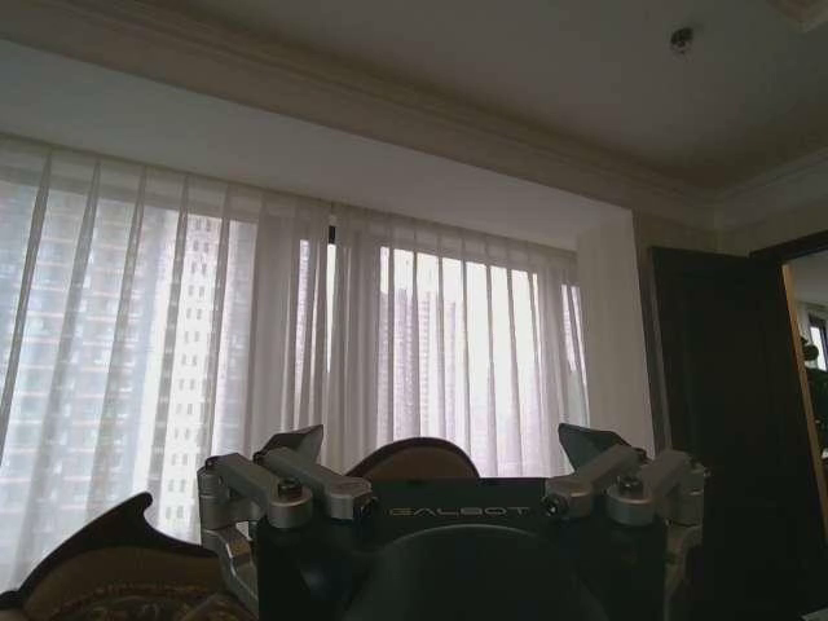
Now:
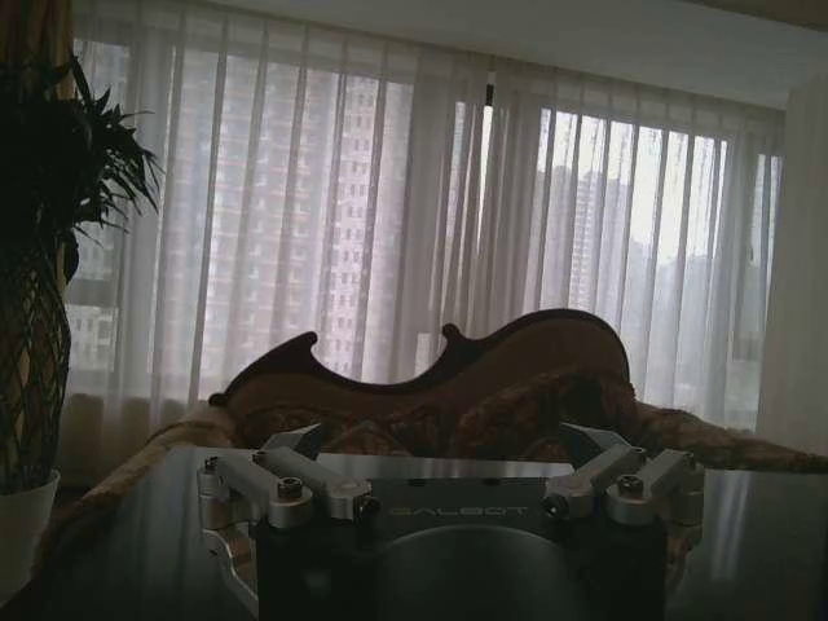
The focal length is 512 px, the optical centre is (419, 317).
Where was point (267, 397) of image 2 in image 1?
[83, 585]
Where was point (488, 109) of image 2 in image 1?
[331, 247]
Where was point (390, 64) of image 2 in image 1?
[233, 204]
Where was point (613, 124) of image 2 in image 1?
[444, 261]
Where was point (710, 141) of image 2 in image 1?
[524, 274]
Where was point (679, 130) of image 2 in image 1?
[498, 265]
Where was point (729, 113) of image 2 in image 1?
[534, 251]
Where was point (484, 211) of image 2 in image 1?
[333, 343]
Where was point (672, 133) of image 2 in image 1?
[492, 268]
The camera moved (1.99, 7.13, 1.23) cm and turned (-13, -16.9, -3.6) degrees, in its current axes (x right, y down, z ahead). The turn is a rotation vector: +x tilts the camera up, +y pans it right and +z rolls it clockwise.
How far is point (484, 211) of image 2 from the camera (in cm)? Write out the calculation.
Same point in image 1: (333, 343)
Lens distortion: small
Corrected for the turn = (333, 343) rotated by (13, 16.9, 3.6) degrees = (488, 225)
Shift in y = 225 - 211 = 14 px
Pixels from centre = 225 - 317 = -92 px
Depth = (focal length * move down - pixels from centre * move ahead) / shift = (512 * 7.13 - (-92) * 1.23) / 14 = (3650.56 - (-113.16)) / 14 = 3763.72 / 14 = 268.8 cm
